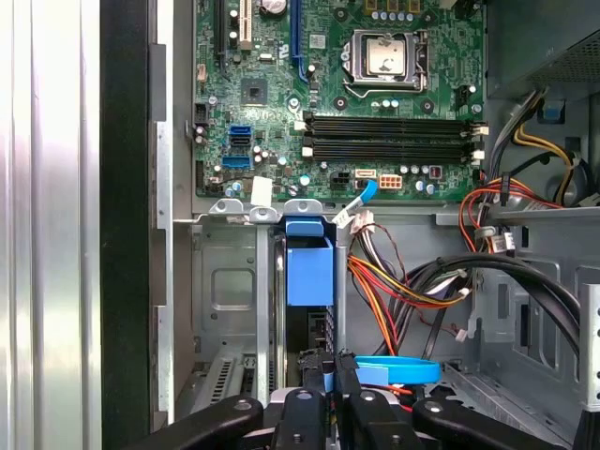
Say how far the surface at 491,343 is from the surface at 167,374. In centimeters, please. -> They're about 27 centimeters apart.
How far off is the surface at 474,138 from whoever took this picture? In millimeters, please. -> Looks like 315 millimeters.
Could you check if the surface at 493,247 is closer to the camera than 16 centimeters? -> nope
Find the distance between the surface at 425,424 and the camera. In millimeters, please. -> The depth is 102 millimeters.
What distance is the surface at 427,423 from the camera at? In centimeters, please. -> 10 centimeters, roughly.
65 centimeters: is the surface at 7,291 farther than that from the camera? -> nope
